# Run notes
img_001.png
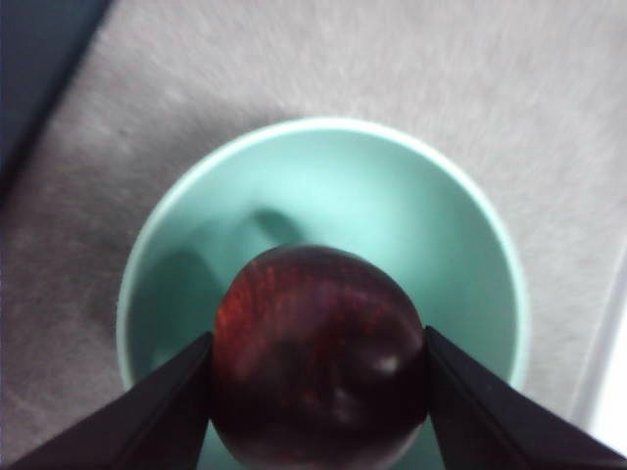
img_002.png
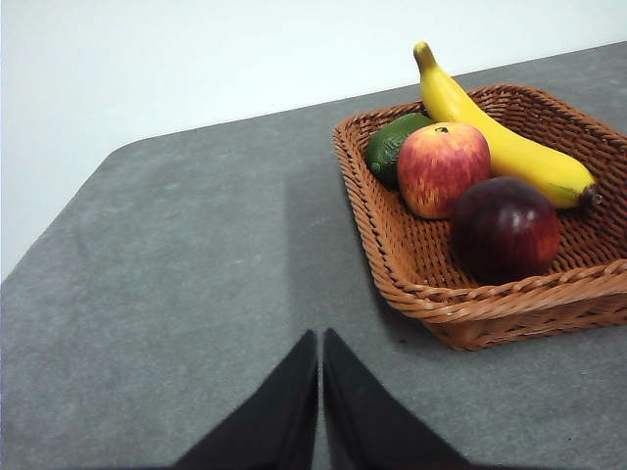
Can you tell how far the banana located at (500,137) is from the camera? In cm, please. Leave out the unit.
36.1

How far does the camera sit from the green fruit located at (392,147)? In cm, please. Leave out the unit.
37.8

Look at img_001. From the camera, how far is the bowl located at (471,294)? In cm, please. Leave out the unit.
15.6

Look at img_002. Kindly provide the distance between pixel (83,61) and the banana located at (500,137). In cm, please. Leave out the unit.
58.4

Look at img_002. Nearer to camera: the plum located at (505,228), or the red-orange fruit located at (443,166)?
plum

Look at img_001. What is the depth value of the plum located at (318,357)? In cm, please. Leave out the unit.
9.6

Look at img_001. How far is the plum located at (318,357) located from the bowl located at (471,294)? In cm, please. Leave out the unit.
8.1

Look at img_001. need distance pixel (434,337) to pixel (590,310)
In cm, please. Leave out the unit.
13.3

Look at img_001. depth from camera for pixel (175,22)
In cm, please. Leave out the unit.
19.4

